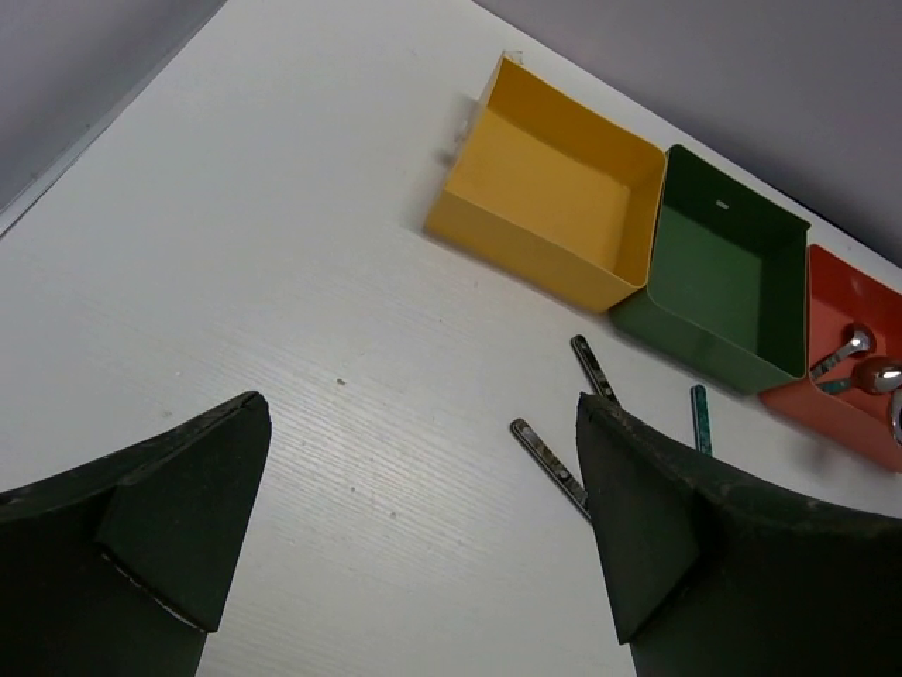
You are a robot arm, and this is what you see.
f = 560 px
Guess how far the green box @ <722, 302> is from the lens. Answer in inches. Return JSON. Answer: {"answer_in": 23.4}
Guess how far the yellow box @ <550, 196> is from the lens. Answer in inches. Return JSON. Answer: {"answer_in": 22.2}
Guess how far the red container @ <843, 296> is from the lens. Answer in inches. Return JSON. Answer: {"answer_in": 25.4}
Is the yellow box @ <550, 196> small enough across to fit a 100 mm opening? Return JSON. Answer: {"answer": false}
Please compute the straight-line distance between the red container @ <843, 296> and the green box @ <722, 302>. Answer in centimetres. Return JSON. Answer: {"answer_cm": 18.0}
